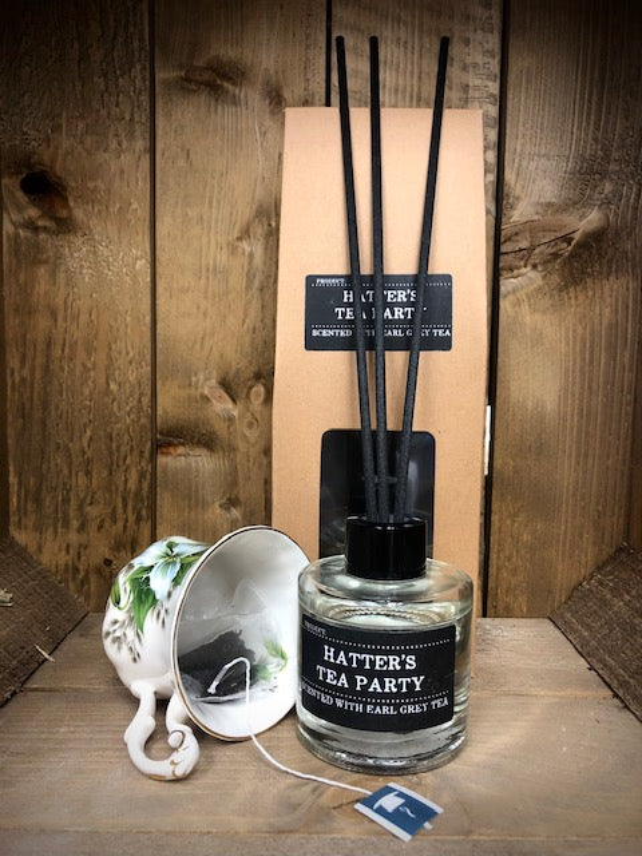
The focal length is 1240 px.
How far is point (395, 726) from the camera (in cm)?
44.5
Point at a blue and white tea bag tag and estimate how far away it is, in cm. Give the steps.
Pixel: (399, 811)
Endpoints: (357, 803), (440, 813)
Size in pixels = √((440 − 357)² + (813 − 803)²) = 84 px
True size ≈ 2.8 cm
Depth = focal length × true size / size in pixels = 1240 × 2.8 / 84 = 41.3 cm
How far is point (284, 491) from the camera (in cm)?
53.8
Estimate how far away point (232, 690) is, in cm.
48.2
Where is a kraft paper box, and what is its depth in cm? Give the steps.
Pixel: (328, 316)
Endpoints: (384, 111), (436, 557)
Size in pixels = √((436 − 384)² + (557 − 111)²) = 449 px
True size ≈ 19.3 cm
Depth = focal length × true size / size in pixels = 1240 × 19.3 / 449 = 53.3 cm
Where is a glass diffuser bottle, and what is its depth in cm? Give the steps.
Pixel: (383, 652)
Endpoints: (383, 526), (383, 772)
Size in pixels = 772 − 526 = 246 px
True size ≈ 9.0 cm
Depth = focal length × true size / size in pixels = 1240 × 9.0 / 246 = 45.4 cm
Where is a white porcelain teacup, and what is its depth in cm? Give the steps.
Pixel: (205, 638)
Endpoints: (154, 777), (253, 526)
Size in pixels = √((253 − 154)² + (777 − 526)²) = 270 px
True size ≈ 10.7 cm
Depth = focal length × true size / size in pixels = 1240 × 10.7 / 270 = 49.1 cm
